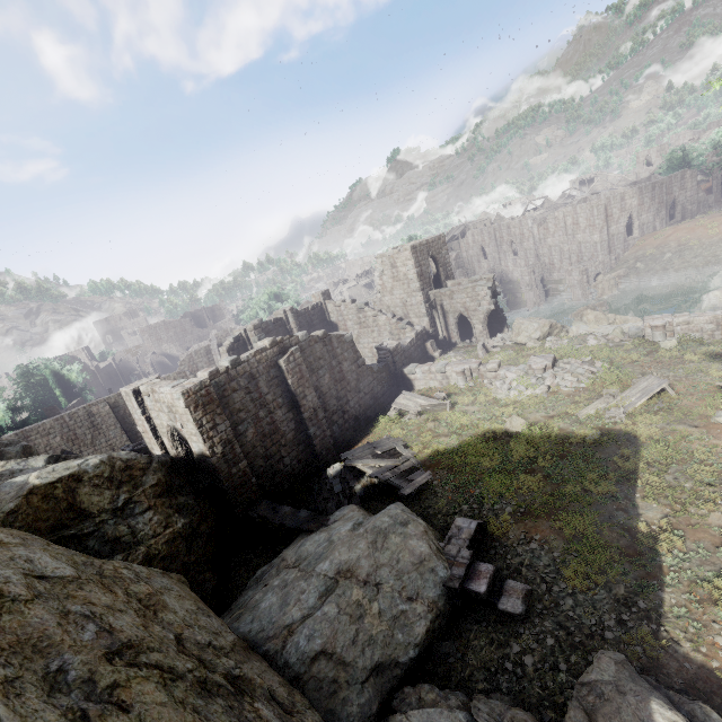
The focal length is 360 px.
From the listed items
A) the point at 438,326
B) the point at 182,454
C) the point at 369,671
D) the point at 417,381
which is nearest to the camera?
the point at 369,671

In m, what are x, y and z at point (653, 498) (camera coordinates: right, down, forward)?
(8.82, 4.13, 10.88)

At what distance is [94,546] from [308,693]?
707 cm

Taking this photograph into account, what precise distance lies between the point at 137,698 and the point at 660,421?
17.3m

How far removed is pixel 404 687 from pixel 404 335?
2470 cm

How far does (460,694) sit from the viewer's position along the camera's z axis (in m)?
7.61

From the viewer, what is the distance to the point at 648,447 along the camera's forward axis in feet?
42.2

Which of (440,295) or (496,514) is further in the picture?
(440,295)

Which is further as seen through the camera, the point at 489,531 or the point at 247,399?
the point at 247,399

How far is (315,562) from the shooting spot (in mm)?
11141

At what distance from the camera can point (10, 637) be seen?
501 centimetres

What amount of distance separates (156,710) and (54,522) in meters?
7.54

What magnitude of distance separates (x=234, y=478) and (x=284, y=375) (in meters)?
5.30

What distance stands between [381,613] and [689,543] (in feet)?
26.6

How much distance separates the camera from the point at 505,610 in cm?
908

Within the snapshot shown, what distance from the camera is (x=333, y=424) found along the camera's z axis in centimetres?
2086

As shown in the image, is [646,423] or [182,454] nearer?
[646,423]

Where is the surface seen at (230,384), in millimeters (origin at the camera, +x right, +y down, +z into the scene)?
(-5721, 1015, 15852)

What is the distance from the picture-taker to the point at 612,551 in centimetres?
964

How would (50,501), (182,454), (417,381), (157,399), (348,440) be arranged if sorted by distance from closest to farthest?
1. (50,501)
2. (157,399)
3. (182,454)
4. (348,440)
5. (417,381)

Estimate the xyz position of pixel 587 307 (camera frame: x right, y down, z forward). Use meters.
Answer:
(21.81, -5.17, 34.81)

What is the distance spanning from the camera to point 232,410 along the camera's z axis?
15.9 metres

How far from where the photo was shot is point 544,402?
1803 cm
